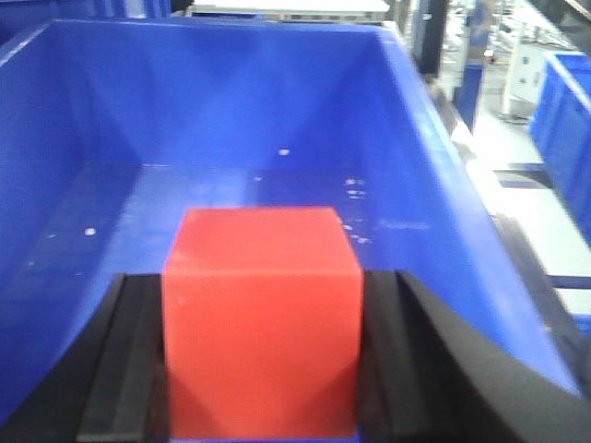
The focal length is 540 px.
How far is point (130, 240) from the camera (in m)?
0.501
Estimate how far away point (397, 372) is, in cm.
8.5
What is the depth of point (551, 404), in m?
0.067
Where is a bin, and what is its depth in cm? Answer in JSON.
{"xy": [61, 162], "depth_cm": 55.0}
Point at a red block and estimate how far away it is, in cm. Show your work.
Location: (263, 282)
Edges: (164, 322), (361, 322)
Size in the image = 361 − 164 = 197 px
Real size ≈ 3.5 cm
Depth = focal length × real size / size in the image = 540 × 3.5 / 197 = 9.6 cm
